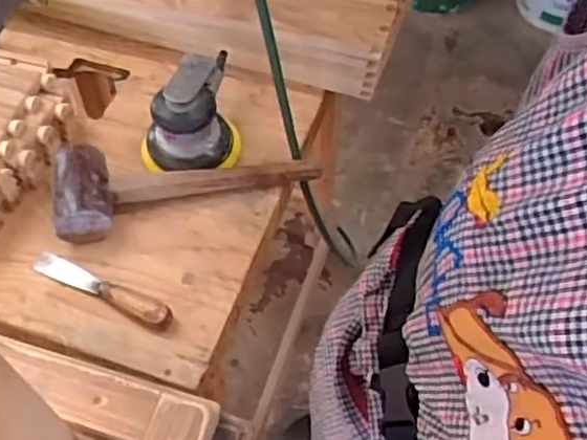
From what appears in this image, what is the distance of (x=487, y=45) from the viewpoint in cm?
217.6

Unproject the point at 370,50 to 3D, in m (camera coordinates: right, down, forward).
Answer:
(0.093, -0.206, 0.829)

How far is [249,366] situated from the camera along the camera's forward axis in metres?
1.535

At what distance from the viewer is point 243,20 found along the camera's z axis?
2.824ft

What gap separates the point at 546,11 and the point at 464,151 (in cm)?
61.8

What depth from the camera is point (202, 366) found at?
2.215 ft

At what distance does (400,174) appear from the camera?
189.8cm

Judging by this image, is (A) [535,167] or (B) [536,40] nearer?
(A) [535,167]

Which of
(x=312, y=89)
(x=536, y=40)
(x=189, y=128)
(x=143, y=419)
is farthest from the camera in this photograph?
(x=536, y=40)

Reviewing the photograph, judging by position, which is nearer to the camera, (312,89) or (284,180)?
(284,180)

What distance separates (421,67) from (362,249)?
662mm

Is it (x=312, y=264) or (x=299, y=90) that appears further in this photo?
(x=312, y=264)

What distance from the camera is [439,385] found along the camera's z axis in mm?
342

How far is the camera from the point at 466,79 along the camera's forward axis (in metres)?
2.080

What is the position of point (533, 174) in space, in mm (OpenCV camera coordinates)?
(96, -18, 277)

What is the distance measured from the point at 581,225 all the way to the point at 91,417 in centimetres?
45.7

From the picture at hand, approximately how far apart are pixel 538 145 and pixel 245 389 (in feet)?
4.277

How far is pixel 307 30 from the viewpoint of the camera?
2.776ft

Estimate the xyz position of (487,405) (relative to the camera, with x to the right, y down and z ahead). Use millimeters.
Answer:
(86, 82, 304)

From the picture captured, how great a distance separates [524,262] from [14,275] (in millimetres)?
606

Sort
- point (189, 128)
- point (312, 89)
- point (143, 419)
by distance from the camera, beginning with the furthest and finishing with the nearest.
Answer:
point (312, 89), point (189, 128), point (143, 419)

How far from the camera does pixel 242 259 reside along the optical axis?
2.444 feet

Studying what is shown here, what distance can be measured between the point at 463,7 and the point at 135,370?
6.303ft
